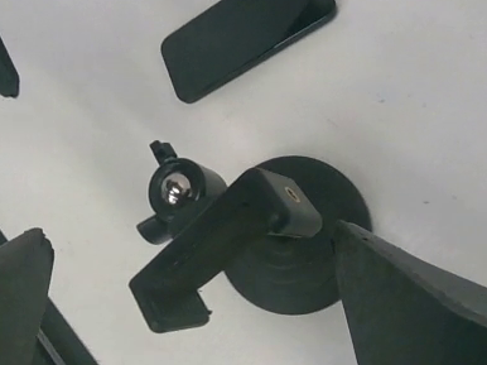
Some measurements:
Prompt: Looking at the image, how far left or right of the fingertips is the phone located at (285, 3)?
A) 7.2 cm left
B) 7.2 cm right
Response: B

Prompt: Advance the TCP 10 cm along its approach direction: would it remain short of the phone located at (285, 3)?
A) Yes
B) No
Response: A

